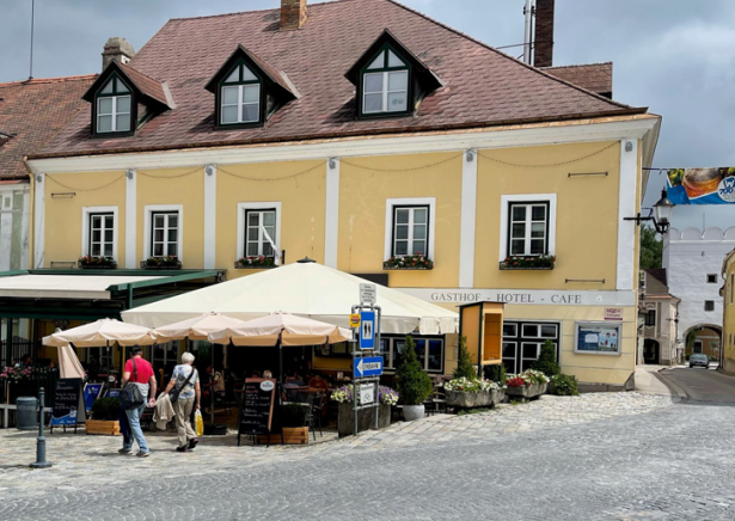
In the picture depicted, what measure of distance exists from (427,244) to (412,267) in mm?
687

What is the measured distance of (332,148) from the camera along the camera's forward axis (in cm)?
2278

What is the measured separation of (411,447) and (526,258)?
333 inches

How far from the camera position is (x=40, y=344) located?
24058 mm

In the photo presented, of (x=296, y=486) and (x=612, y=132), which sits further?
(x=612, y=132)

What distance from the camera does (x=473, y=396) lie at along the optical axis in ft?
57.2

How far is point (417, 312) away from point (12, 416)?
32.9 feet

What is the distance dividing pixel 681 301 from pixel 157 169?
58.2 m

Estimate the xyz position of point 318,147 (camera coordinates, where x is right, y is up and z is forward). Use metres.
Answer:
(-1.29, 2.97, 22.93)

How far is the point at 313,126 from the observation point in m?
23.4

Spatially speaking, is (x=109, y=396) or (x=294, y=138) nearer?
(x=109, y=396)

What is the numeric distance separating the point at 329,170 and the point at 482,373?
23.7ft

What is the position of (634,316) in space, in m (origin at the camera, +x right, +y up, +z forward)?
(6.04, -1.26, 20.33)

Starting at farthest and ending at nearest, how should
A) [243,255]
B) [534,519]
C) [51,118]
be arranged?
[51,118]
[243,255]
[534,519]

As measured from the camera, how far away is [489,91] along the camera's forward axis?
884 inches

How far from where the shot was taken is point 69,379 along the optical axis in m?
17.0

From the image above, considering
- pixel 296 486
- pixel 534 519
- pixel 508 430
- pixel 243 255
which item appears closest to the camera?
pixel 534 519

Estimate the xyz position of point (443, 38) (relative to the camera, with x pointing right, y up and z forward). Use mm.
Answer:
(2189, 6364, 25218)

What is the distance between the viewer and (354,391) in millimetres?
14881

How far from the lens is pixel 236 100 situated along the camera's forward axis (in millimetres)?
24620

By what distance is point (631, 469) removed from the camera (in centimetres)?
1146

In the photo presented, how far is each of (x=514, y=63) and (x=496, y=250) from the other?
5.21 m
